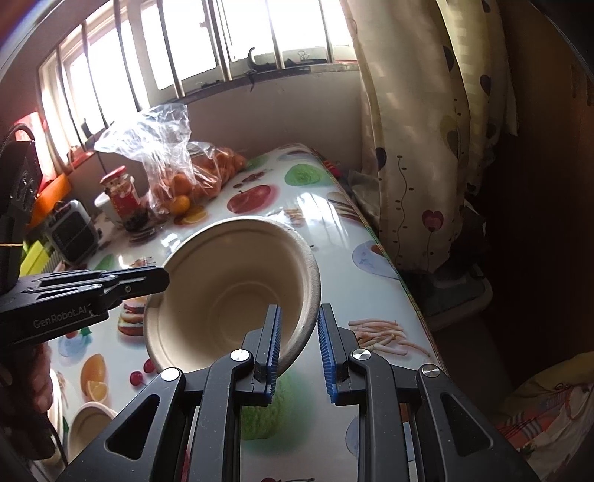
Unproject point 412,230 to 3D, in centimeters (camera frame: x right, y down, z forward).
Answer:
(21.8, -4.0, 39.0)

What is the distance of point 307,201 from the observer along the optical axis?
33.2cm

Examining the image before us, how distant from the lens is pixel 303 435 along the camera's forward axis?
12.8 cm

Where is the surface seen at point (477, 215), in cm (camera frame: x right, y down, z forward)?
(49.1, -10.0, 47.2)

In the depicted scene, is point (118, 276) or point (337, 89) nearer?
point (118, 276)

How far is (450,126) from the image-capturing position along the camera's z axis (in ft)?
0.870

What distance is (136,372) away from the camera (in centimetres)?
17.7

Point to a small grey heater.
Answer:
(72, 230)

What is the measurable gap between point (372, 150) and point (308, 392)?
1.919 ft

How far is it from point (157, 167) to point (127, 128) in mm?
151

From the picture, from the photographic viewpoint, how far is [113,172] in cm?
33.5

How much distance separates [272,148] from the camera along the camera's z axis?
57.4cm

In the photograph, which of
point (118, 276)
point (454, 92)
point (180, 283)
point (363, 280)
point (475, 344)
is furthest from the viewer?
point (475, 344)

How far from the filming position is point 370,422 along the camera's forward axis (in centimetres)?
4.7

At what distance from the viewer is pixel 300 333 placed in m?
0.108

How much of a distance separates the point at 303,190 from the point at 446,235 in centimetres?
27.7

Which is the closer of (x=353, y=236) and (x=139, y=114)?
(x=353, y=236)

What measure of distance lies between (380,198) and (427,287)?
30.6 centimetres
